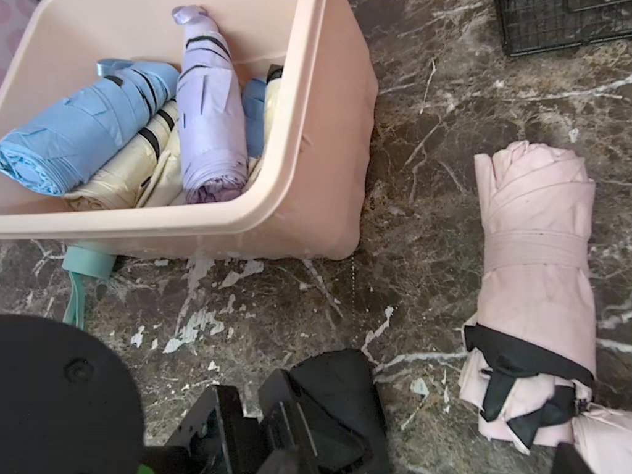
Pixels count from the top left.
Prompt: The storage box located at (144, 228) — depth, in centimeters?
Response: 25.2 centimeters.

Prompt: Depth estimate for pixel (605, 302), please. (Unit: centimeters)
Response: 24.0 centimeters.

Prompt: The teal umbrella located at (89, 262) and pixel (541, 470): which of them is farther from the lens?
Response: The teal umbrella located at (89, 262).

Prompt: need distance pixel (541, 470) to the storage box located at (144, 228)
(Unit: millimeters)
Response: 270 millimeters.

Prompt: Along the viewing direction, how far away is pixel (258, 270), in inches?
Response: 15.6 inches.

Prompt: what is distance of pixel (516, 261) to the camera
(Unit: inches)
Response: 8.9 inches.

